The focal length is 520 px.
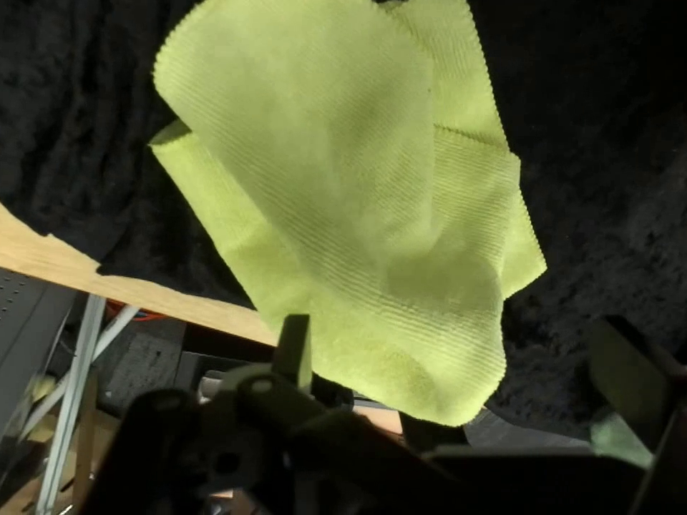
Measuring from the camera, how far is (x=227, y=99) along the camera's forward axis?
191 mm

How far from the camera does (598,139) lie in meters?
0.25

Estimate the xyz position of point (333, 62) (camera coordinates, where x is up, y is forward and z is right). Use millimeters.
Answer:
(74, 201, -4)

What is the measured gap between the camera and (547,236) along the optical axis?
0.28 metres

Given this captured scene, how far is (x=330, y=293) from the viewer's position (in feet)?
0.63

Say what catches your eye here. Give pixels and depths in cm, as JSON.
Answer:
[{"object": "yellow-green cloth", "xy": [352, 179], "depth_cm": 20.3}]

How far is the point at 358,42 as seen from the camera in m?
0.20

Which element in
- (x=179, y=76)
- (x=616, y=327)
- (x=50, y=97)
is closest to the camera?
(x=616, y=327)

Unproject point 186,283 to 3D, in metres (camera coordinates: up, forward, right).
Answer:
(-0.013, 0.263, -0.078)

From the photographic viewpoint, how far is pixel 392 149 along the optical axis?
0.21 meters

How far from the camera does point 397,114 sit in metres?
0.21

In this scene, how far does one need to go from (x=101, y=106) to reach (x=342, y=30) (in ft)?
0.33

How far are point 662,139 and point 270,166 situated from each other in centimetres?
19.2

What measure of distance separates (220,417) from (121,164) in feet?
0.51

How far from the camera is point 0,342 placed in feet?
3.12

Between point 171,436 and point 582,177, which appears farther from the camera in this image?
point 582,177

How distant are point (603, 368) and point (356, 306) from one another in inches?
3.20

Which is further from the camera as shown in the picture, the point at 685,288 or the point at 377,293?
the point at 685,288
